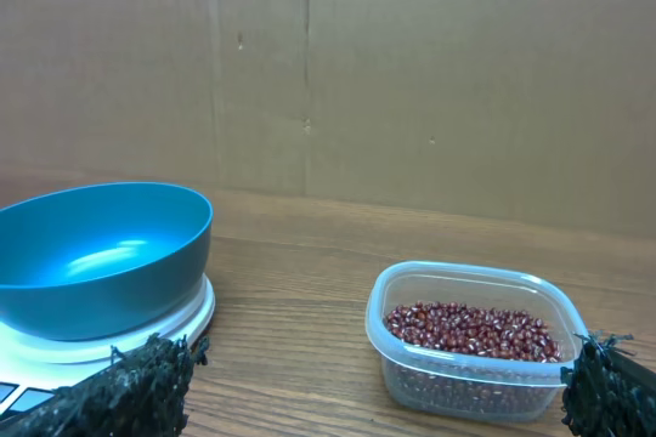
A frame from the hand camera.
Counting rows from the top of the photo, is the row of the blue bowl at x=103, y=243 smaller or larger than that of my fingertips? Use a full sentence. The row number is smaller for the blue bowl at x=103, y=243.
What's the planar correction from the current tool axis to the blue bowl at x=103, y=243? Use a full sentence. The in-plane displacement from the gripper axis to the blue bowl at x=103, y=243 amounts to 10.7 inches left and 4.2 inches down.
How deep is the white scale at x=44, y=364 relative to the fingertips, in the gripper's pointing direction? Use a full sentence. The approach-axis offset between the TCP and the white scale at x=44, y=364 is 5.2 inches.
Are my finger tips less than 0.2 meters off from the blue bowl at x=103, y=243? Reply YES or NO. NO
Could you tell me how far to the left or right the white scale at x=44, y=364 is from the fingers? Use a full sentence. To line the gripper up with the white scale at x=44, y=364, it needs to move 9.5 inches left.
